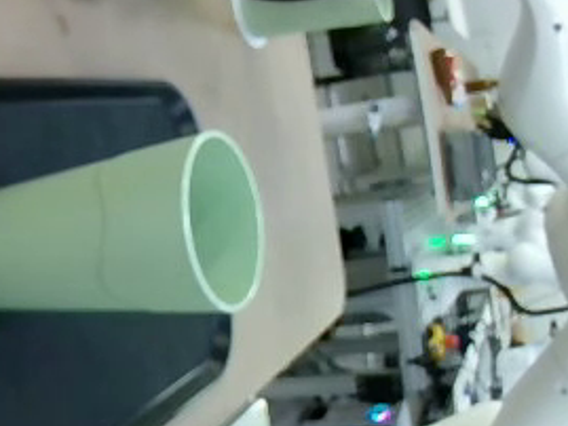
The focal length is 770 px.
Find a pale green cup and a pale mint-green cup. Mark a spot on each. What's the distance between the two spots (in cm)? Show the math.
Pale green cup: pixel (155, 228), depth ≈ 33.2 cm
Pale mint-green cup: pixel (262, 26), depth ≈ 84.8 cm
Offset in the image plane ≈ 25.5 cm
Depth offset = 84.8 − 33.2 = 51.6 cm
Distance = √(offset in the image plane² + depth offset²) = √(25.5² + 51.6²) = 57.6 cm
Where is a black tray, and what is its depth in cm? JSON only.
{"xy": [64, 391], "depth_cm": 49.3}
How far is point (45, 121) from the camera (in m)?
0.506
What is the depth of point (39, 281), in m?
0.380
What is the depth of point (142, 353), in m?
0.583
